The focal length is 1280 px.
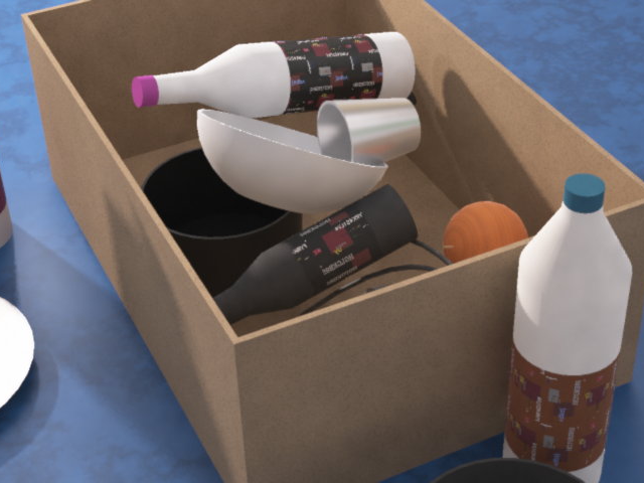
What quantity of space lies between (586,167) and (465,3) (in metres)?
0.723

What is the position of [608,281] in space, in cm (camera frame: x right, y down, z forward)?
(21.9, 3.0, 97.8)

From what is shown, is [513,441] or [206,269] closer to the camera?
[513,441]

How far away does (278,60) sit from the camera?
4.255 ft

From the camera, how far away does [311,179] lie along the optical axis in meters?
1.159

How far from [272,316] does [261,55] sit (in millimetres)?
267

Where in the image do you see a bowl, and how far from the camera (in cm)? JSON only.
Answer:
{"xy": [281, 165], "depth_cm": 115.1}

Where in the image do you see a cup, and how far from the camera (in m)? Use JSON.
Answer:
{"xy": [368, 130], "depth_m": 1.212}

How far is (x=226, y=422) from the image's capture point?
1068mm

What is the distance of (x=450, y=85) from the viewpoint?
54.58 inches

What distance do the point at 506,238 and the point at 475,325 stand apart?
12.9 centimetres

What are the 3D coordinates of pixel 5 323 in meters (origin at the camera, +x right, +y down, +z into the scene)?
(-0.324, 0.084, 1.306)

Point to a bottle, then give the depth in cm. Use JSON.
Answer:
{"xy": [321, 256], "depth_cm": 118.5}

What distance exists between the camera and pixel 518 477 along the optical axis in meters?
1.045

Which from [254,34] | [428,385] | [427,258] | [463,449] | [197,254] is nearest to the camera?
[428,385]

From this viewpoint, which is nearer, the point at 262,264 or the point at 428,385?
the point at 428,385

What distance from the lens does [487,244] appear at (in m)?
1.179

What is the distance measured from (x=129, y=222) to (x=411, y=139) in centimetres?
28.3

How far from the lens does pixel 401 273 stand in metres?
1.370

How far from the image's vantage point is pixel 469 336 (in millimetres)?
1089
